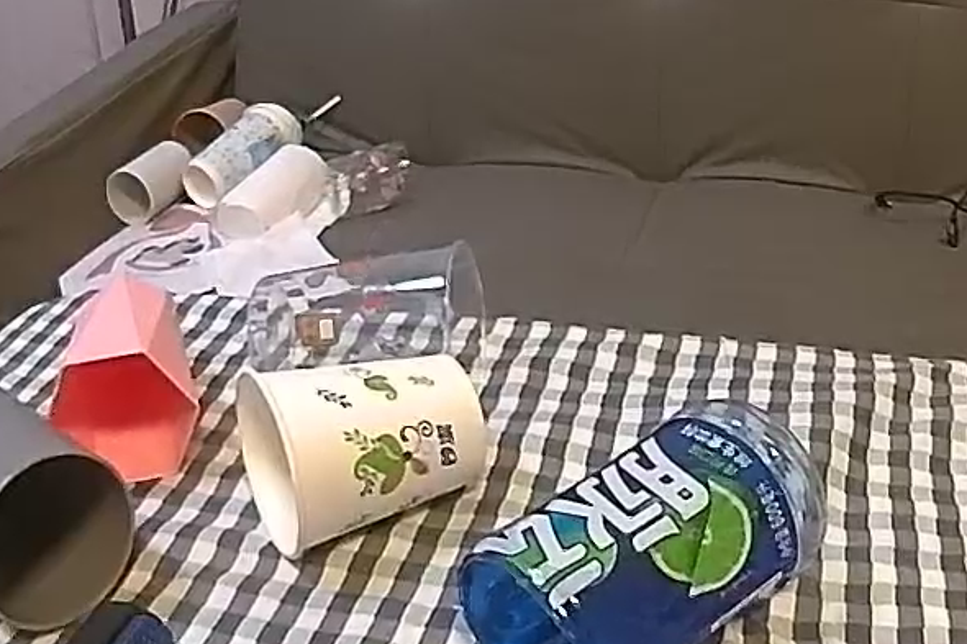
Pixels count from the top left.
The location of the grey cup @ (25, 513): how do I move the white paper cup @ (343, 448) there, using the camera's left/right, up/down and forward/back? In cm, please.
Left by 14.1 cm, down by 3.3 cm, forward by 0.8 cm

Would the gripper, opening to 2 cm, be too small for the white paper cup @ (343, 448)? (yes/no)
Yes

